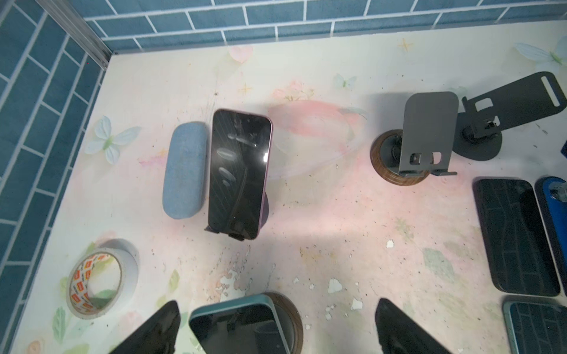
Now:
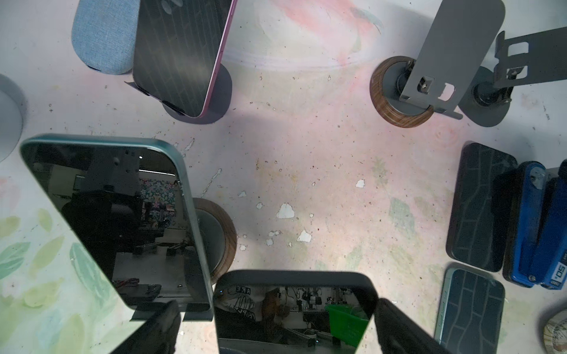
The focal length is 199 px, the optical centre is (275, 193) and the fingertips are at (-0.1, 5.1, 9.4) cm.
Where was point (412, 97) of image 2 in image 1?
[408, 170]
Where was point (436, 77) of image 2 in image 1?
[422, 151]
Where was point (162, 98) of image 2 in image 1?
[228, 232]
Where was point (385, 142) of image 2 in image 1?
[400, 202]
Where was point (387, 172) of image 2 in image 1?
[410, 227]
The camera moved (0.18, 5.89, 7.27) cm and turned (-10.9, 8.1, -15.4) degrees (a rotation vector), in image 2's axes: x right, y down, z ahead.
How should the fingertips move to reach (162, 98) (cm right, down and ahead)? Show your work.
Match in image 1: (228, 232)
Lens distortion: small, but non-square pixels can throw off triangulation
Depth by eye: about 18.1 cm
Right of the camera: about -10.3 cm
Down from the camera: about -8.1 cm
From the fingertips = (right, down, depth) - fingertips = (-10.3, -8.1, 18.1) - (-0.1, 5.1, 9.4) = (-10.2, -13.2, 8.7) cm
Between the fingers? no
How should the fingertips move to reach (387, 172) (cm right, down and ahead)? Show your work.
Match in image 1: (410, 227)
Lens distortion: small, but non-square pixels can throw off triangulation
Depth by eye: about 25.4 cm
Right of the camera: about 14.3 cm
Down from the camera: about -2.5 cm
From the fingertips = (right, down, depth) - fingertips = (14.3, -2.5, 25.4) - (-0.1, 5.1, 9.4) = (14.4, -7.6, 16.0) cm
Between the fingers? no
